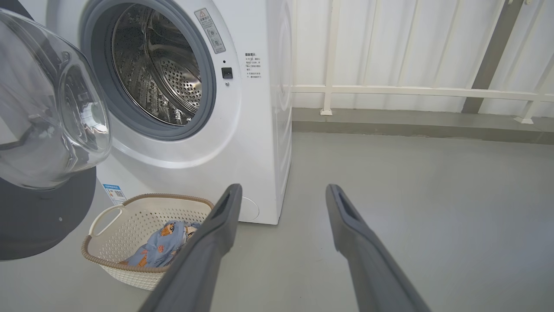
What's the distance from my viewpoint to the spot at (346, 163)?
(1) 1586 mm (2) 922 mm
(2)
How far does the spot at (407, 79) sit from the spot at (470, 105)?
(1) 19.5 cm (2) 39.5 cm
(2)
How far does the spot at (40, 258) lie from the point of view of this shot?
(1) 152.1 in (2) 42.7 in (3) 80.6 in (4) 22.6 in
(4)
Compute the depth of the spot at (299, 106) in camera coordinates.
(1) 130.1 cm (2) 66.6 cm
(1)
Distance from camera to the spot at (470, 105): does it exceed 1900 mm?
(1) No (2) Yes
(1)
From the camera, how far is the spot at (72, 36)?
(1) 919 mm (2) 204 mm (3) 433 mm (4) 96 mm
(3)
